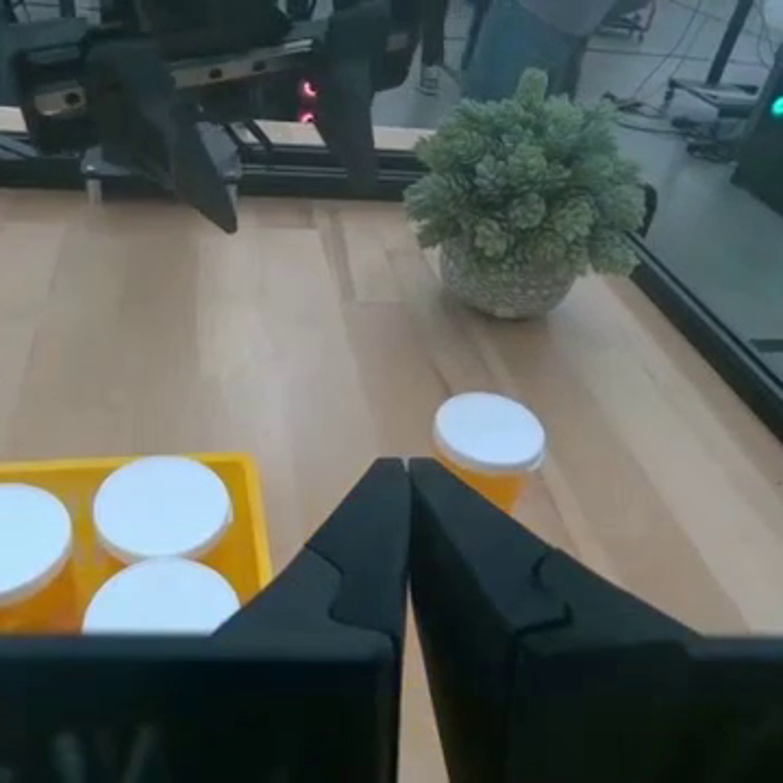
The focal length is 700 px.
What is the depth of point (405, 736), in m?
0.24
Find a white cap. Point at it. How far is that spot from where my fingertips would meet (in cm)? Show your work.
Where the fingertips would meet: pixel (405, 505), depth ≈ 10.9 cm
White cap: pixel (168, 597), depth ≈ 20.3 cm
Ahead = object depth - fingertip depth = 20.3 - 10.9 = 9.4 cm
Right of the fingertips ≈ -6.0 cm
Down from the fingertips ≈ 4.3 cm
Straight-line distance = sqrt(ahead^2 + right^2 + down^2) = sqrt(9.4^2 + (-6.0)^2 + 4.3^2) = 12.0 cm
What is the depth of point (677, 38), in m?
3.94
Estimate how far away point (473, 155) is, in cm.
39.8
